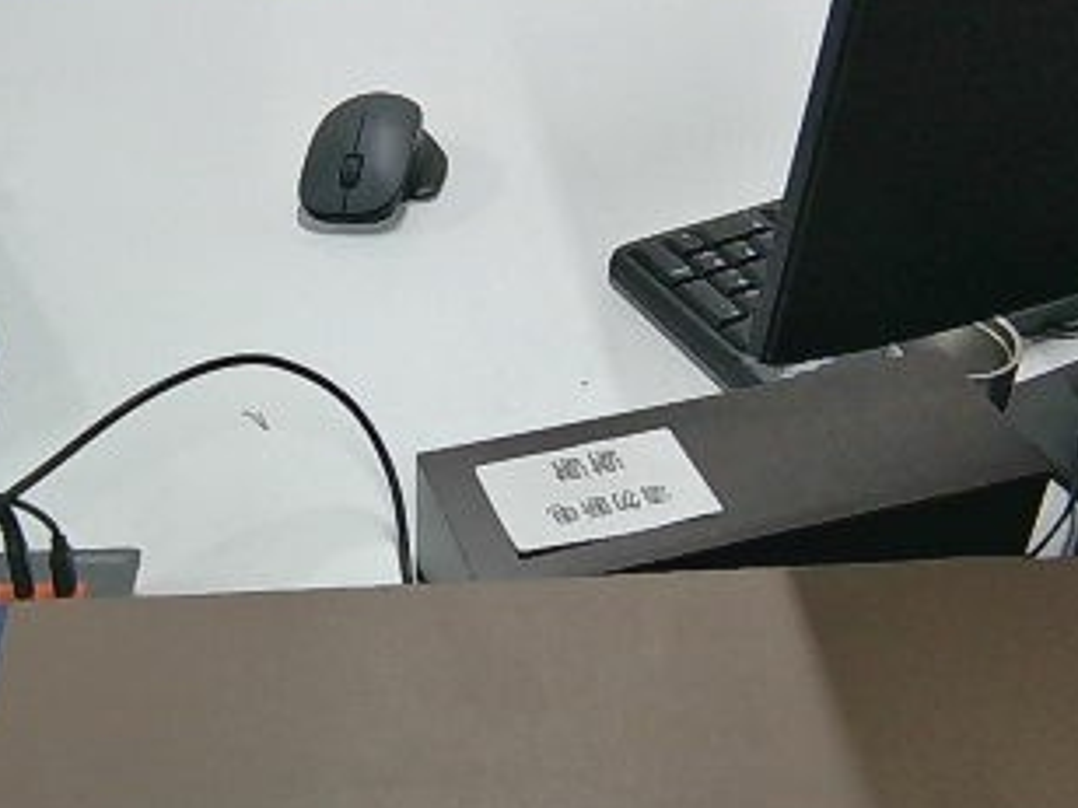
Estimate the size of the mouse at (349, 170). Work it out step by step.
Actual span ≈ 7.9 cm
Edge pixels: (297, 199), (424, 131)
Span in pixels = √((424 - 297)² + (199 - 131)²) = 144 px
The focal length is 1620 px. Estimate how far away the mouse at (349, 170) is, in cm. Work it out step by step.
Depth = focal length · actual span / span in pixels = 1620 · 7.9 / 144 = 88.9 cm
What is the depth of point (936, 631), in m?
0.494
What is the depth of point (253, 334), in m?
0.779
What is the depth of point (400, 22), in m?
1.032
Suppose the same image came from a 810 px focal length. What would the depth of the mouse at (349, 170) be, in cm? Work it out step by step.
Depth = focal length · actual span / span in pixels = 810 · 7.9 / 144 = 44.4 cm
